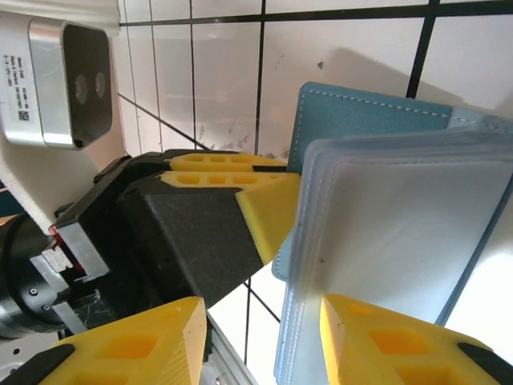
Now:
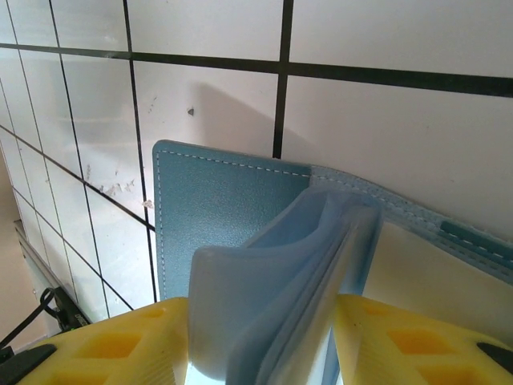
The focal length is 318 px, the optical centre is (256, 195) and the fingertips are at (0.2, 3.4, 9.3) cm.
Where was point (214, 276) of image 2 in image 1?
[356, 190]
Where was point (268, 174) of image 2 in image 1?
[407, 114]
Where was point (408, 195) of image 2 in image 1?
out of view
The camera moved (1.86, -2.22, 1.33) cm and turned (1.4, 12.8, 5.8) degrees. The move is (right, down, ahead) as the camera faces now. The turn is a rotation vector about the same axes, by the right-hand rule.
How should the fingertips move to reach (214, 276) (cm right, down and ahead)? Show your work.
Match in image 1: (356, 190)
Lens distortion: small
Corrected for the turn = (356, 190) rotated by (-1.4, -12.8, -5.8) degrees = (281, 192)
Disparity in y = 192 - 276 = -84 px
Pixels from centre = 192 - 195 = -3 px
Depth = (focal length × move down - pixels from centre × move ahead) / disparity = (318 × (-2.22) - (-3) × 1.33) / (-84) = (-705.96 - (-3.99)) / (-84) = -701.97 / (-84) = 8.4 cm
Right of the camera = (x - centre x) × depth / focal length = (214 - 256) × 8.4 / 318 = -1.1 cm
Down from the camera = (y - centre y) × depth / focal length = (276 - 195) × 8.4 / 318 = 2.1 cm
From the fingertips = (right, down, depth) - fingertips = (-1.1, 2.1, 8.4) - (0.2, 3.4, 9.3) = (-1.3, -1.3, -0.9) cm
Between the fingers? maybe
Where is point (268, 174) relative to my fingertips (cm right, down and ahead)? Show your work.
Match in image 1: (407, 114)
Lens distortion: small
Corrected for the turn = (407, 114) rotated by (-1.4, -12.8, -5.8) degrees = (319, 117)
Disparity in y = 117 - 174 = -57 px
Pixels from centre = 117 - 195 = -78 px
Depth = (focal length × move down - pixels from centre × move ahead) / disparity = (318 × (-2.22) - (-78) × 1.33) / (-57) = (-705.96 - (-103.74)) / (-57) = -602.22 / (-57) = 10.6 cm
Right of the camera = (x - centre x) × depth / focal length = (268 - 256) × 10.6 / 318 = 0.4 cm
Down from the camera = (y - centre y) × depth / focal length = (174 - 195) × 10.6 / 318 = -0.7 cm
From the fingertips = (right, down, depth) - fingertips = (0.4, -0.7, 10.6) - (0.2, 3.4, 9.3) = (0.2, -4.1, 1.3) cm
Between the fingers? no
